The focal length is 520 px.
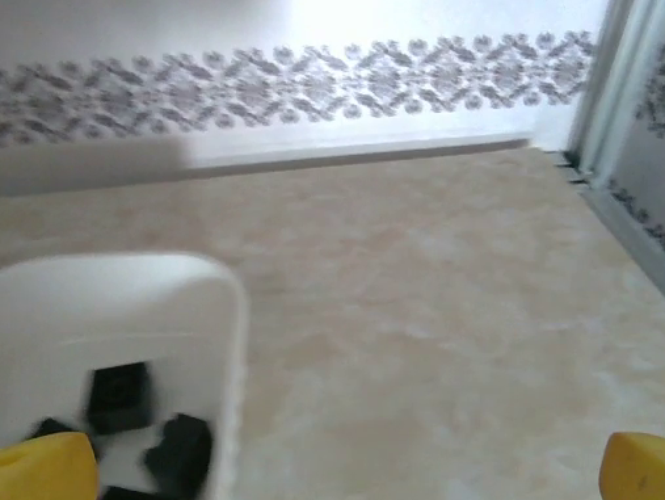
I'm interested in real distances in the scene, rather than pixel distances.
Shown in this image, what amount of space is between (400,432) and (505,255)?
176 millimetres

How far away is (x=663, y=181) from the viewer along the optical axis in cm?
45.5

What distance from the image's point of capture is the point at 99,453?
27.5 centimetres

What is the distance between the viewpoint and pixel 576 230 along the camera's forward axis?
0.416 m

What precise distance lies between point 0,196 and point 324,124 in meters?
0.318

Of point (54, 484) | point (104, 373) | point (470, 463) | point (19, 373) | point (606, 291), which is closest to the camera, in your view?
point (54, 484)

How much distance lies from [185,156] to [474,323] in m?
0.315

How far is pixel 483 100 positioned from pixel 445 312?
0.821 feet

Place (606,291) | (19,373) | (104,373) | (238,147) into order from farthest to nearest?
(238,147) → (606,291) → (19,373) → (104,373)

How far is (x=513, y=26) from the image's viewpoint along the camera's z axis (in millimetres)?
459

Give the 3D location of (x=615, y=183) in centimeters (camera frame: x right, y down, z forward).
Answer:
(29.0, -6.9, 51.9)

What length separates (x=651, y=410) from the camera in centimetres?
28.8

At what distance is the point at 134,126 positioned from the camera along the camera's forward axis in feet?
1.559

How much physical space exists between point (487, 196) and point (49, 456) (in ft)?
1.389

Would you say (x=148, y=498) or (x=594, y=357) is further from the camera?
(x=594, y=357)

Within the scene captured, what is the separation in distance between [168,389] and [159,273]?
0.227 feet

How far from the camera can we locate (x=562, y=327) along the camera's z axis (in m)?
0.338

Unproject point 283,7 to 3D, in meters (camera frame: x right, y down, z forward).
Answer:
(-0.040, -0.199, 0.428)

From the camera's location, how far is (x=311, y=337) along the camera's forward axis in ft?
1.110

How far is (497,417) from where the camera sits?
11.38 inches

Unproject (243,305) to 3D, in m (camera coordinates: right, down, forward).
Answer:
(-0.047, 0.029, 0.274)

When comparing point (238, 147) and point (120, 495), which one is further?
point (238, 147)
